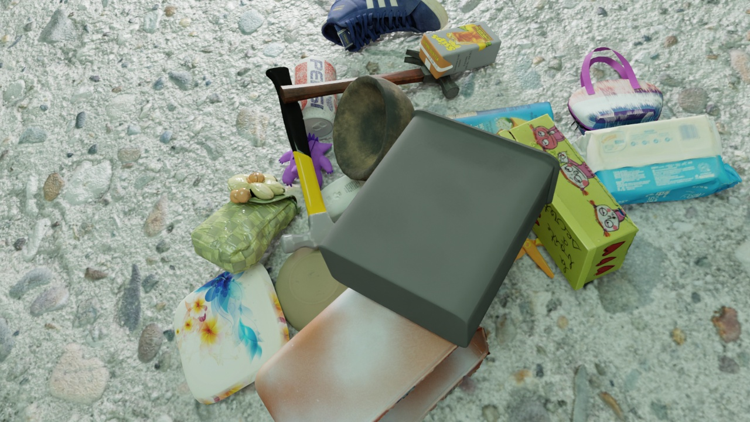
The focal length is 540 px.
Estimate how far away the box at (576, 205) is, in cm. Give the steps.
Endpoints: (513, 127), (615, 271)
Physical size ~ 24.6 cm
Size in pixels = sqrt((615 - 513)**2 + (271 - 127)**2) = 176 px
Depth = focal length * physical size / size in pixels = 540 * 24.6 / 176 = 75.5 cm
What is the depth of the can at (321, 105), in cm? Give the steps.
Endpoints: (314, 57), (317, 137)
Physical size ~ 14.4 cm
Size in pixels = sqrt((317 - 314)**2 + (137 - 57)**2) = 80 px
Depth = focal length * physical size / size in pixels = 540 * 14.4 / 80 = 97.2 cm
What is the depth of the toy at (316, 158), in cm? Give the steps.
Endpoints: (283, 182), (331, 144)
Physical size ~ 10.6 cm
Size in pixels = sqrt((331 - 283)**2 + (182 - 144)**2) = 61 px
Depth = focal length * physical size / size in pixels = 540 * 10.6 / 61 = 93.8 cm
